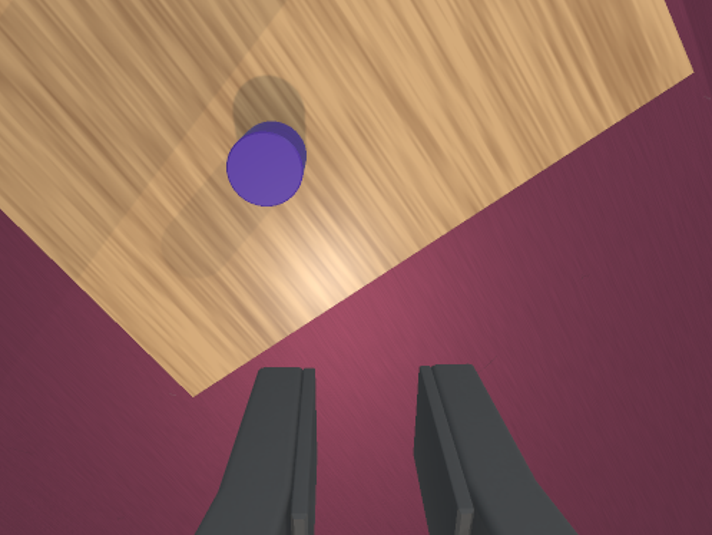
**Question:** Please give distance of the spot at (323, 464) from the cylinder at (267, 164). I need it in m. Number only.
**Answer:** 0.21

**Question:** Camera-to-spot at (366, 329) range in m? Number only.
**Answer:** 0.30

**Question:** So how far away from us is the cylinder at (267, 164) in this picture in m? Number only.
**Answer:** 0.22

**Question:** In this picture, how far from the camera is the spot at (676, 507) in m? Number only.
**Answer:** 0.37

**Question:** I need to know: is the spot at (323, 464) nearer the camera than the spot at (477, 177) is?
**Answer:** No.

